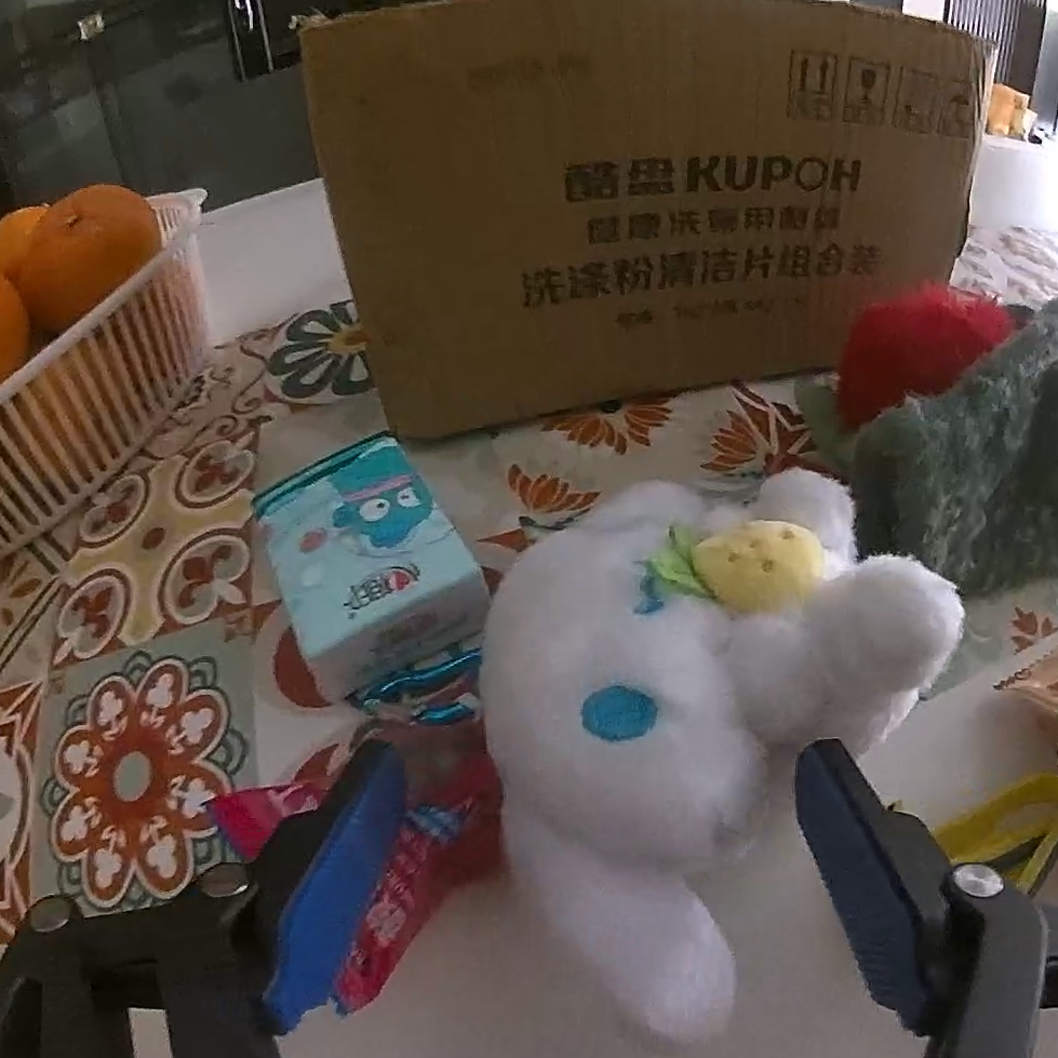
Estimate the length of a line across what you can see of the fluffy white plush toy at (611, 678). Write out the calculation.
Physical span ≈ 6.5 cm
Edge pixels: (492, 606), (781, 782)
Span in the image = √((781 − 492)² + (782 − 606)²) = 338 px
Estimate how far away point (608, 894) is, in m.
0.10
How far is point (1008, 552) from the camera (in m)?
0.18
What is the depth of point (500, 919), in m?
0.14
